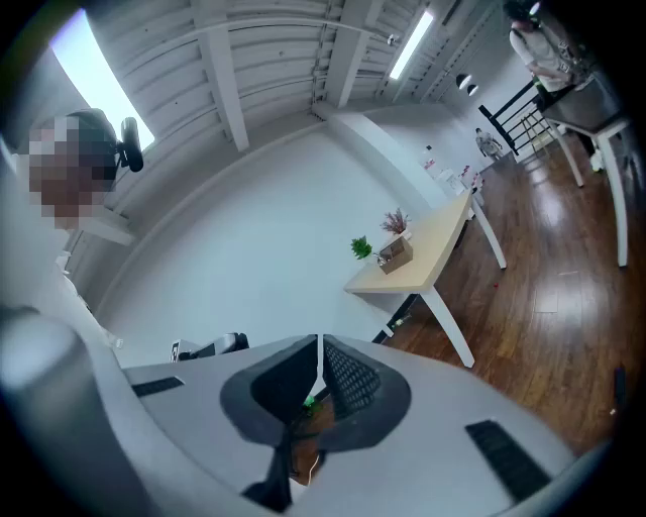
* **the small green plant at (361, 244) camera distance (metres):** 1.350
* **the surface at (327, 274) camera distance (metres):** 1.496
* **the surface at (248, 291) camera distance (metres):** 1.312
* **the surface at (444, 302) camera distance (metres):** 1.241
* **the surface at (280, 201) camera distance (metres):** 1.520
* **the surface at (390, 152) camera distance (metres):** 1.694
